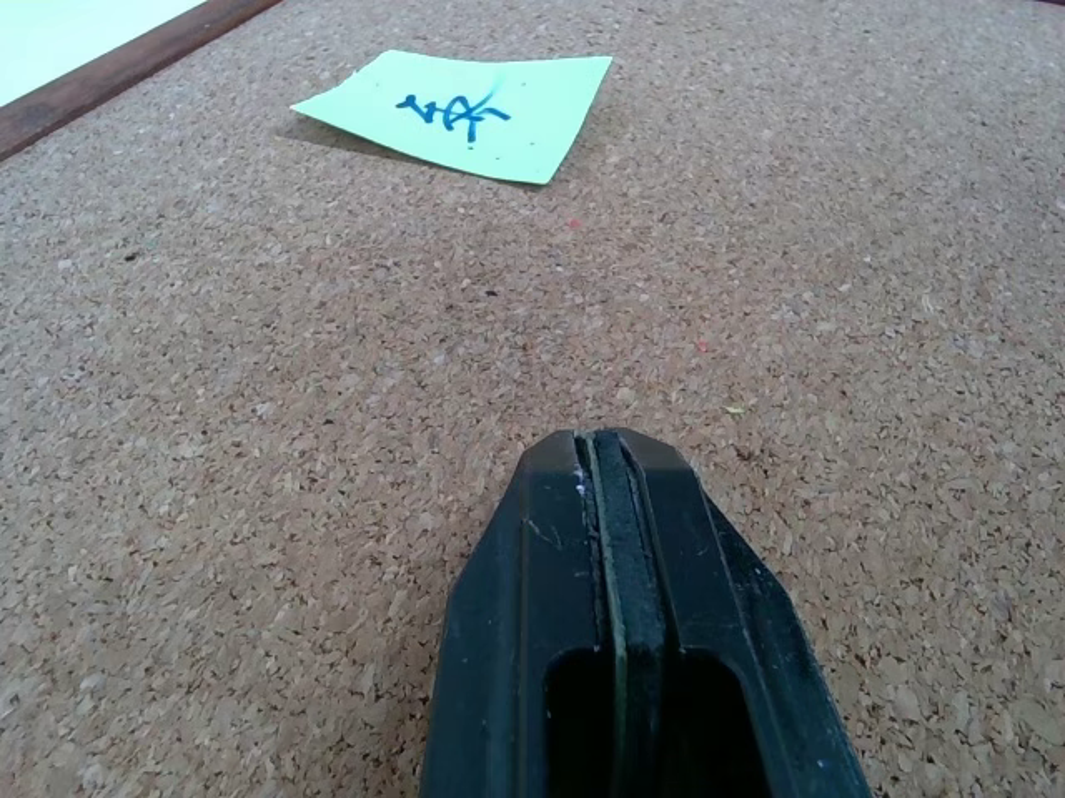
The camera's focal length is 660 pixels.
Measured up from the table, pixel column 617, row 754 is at 0.9 in.
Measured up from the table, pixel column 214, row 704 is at 0.0 in.
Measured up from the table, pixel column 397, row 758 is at 0.0 in.
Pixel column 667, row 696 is 1.1 in above the table.
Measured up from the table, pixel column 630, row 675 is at 1.2 in.
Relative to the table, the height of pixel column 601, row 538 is 1.1 in.
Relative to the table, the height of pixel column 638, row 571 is 1.2 in.
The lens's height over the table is 3.6 in.
